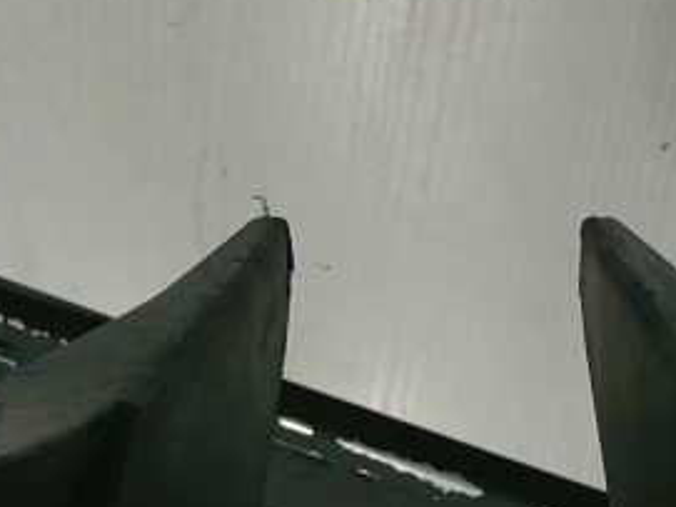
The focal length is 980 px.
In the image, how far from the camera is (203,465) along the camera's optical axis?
9.8 centimetres

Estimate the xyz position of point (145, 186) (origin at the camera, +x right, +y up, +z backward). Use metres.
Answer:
(-0.058, 0.021, -0.303)

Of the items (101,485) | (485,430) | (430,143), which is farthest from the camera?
(485,430)

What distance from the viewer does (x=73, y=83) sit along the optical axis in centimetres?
29.8

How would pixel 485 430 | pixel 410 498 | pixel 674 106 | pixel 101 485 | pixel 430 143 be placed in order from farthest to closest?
pixel 410 498 → pixel 485 430 → pixel 430 143 → pixel 674 106 → pixel 101 485

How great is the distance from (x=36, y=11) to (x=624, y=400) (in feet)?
0.775

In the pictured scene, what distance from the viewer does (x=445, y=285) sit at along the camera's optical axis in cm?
27.2

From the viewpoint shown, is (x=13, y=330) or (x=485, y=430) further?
(x=13, y=330)

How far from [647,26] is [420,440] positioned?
0.144 m

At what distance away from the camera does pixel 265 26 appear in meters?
0.260

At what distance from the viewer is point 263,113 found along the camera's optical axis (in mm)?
273

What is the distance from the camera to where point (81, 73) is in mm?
296

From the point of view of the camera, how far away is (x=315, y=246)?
0.285 m

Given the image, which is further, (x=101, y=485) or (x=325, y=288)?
(x=325, y=288)

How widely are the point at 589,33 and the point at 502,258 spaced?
0.067m

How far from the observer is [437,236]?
266 millimetres

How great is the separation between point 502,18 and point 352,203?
2.77 inches

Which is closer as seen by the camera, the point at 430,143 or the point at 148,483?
the point at 148,483

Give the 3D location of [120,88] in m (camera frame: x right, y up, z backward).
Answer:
(-0.063, 0.049, -0.291)

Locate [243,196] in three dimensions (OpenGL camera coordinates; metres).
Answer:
(-0.027, 0.017, -0.289)

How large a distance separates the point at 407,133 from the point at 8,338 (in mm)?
177

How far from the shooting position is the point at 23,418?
0.080 m
